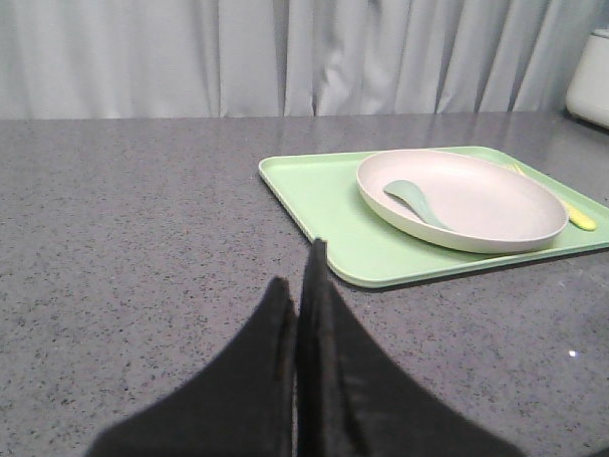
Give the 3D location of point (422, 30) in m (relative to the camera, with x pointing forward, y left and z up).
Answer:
(0.847, -0.207, 0.346)

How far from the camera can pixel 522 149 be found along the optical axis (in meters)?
0.787

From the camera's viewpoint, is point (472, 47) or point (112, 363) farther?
point (472, 47)

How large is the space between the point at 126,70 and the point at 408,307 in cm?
53.4

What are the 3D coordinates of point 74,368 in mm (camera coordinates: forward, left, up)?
(314, 143, -86)

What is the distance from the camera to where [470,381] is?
0.339 metres

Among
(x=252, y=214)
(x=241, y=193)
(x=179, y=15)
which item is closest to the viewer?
(x=252, y=214)

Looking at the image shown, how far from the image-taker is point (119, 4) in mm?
650

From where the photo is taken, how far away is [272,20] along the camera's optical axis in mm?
734

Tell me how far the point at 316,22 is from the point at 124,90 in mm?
315

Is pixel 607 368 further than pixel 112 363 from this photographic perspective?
Yes

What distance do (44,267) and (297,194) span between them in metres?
0.263

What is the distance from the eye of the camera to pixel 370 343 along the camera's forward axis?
0.090 metres

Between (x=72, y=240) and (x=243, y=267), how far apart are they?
15.2 cm

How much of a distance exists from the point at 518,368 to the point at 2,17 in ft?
2.259

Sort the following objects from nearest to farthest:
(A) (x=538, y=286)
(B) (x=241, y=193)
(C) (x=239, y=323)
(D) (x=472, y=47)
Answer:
(C) (x=239, y=323)
(A) (x=538, y=286)
(B) (x=241, y=193)
(D) (x=472, y=47)

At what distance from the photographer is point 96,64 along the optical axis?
678 mm

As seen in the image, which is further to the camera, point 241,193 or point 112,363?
point 241,193

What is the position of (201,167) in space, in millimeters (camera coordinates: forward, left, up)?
(601, 127, 75)

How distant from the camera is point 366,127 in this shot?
0.813 m

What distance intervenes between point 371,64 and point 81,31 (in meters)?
0.460

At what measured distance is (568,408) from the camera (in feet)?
1.074

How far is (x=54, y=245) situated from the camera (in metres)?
0.425
